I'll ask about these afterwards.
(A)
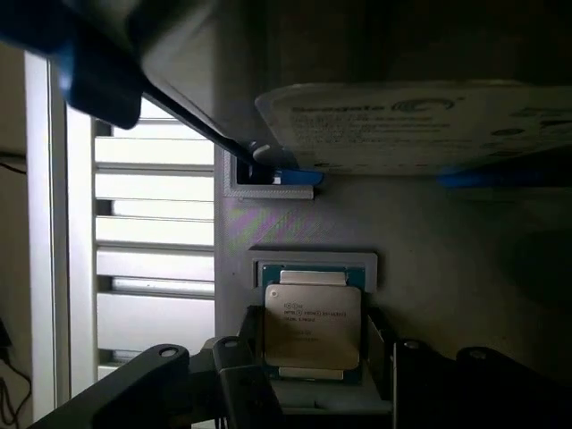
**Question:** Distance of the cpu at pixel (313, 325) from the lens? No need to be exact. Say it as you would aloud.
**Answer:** One hundred forty-seven millimetres.

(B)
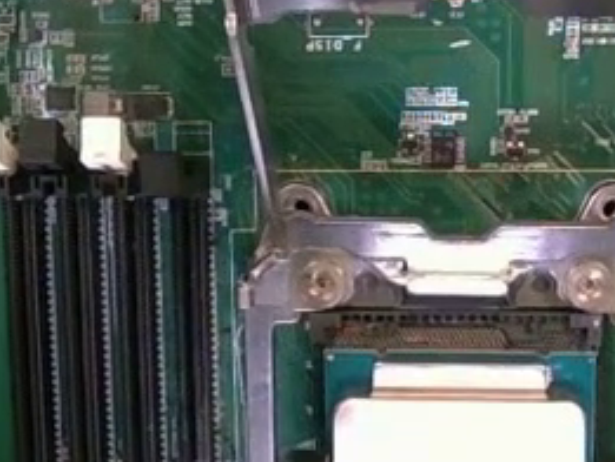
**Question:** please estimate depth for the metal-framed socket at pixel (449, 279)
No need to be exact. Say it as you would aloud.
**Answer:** One hundred fifty-eight millimetres.

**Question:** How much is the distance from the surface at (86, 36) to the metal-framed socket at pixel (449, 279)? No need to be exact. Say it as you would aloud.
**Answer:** Seventy-eight millimetres.

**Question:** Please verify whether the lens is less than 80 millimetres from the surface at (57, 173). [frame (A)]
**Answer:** No.

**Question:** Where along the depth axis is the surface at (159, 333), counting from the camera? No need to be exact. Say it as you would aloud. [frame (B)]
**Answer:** One hundred seventy-two millimetres.

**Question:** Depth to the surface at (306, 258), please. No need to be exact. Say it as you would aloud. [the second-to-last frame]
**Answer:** One hundred fifty-four millimetres.

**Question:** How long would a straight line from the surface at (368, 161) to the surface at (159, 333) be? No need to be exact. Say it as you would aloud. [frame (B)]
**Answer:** Fifty millimetres.

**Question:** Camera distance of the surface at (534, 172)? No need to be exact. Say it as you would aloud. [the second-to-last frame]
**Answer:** One hundred twenty-four millimetres.

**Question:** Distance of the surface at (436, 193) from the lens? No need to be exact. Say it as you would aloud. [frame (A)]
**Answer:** One hundred fifty-seven millimetres.

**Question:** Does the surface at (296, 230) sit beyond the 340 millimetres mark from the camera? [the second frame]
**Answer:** No.

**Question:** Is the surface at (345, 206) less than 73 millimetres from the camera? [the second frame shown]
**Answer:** No.

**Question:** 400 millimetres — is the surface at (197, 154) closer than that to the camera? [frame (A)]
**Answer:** Yes.

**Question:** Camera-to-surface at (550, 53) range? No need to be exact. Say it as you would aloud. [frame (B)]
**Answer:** One hundred fifty-eight millimetres.

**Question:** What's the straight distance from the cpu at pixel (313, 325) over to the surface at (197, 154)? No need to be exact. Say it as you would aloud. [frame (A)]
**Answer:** Ninety-six millimetres.

